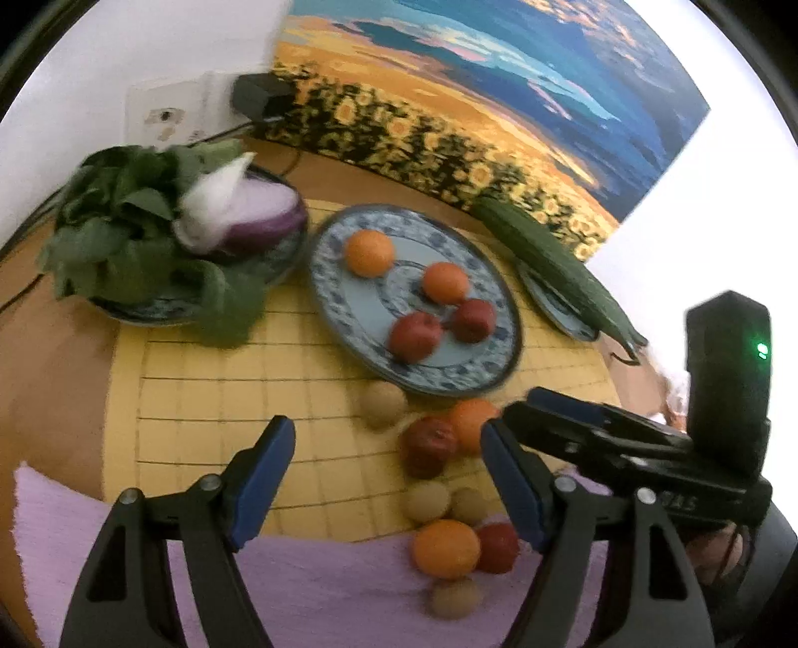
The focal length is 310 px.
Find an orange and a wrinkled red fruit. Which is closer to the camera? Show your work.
Orange: pixel (369, 252), depth ≈ 19.1 cm
Wrinkled red fruit: pixel (428, 444), depth ≈ 13.2 cm
Comparison: 13.2 < 19.1
Closer to the camera: wrinkled red fruit
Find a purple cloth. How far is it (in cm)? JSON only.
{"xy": [333, 594], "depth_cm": 10.0}
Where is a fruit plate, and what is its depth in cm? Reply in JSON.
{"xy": [361, 309], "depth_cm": 19.6}
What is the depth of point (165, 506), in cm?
5.7
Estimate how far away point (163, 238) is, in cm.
10.5
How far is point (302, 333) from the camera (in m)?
0.177
